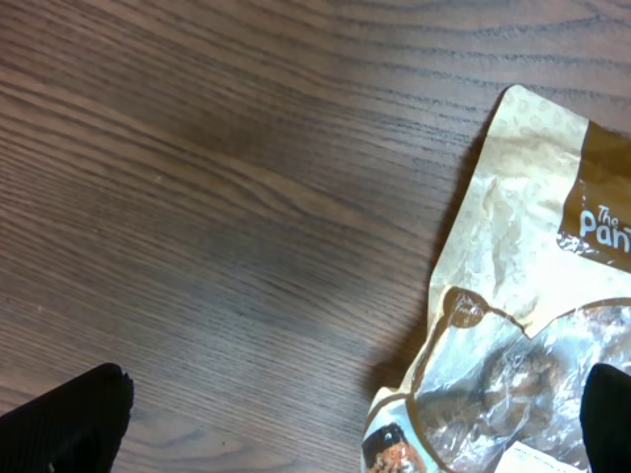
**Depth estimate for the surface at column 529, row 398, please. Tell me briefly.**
Close to 200 mm.

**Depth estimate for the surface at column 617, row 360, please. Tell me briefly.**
Close to 200 mm.

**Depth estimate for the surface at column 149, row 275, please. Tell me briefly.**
Close to 232 mm.

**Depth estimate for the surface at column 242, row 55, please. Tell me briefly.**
Close to 197 mm.

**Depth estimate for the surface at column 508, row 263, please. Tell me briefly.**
Close to 190 mm.

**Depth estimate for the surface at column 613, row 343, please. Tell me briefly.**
Close to 197 mm.

